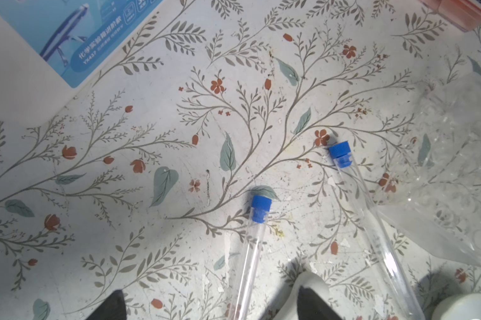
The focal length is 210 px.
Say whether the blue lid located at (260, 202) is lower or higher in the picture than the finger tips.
In the picture, the blue lid located at (260, 202) appears higher than the finger tips.
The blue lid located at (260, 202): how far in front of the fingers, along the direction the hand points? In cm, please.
The blue lid located at (260, 202) is 8.5 cm ahead.
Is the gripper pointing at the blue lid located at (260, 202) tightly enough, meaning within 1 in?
no
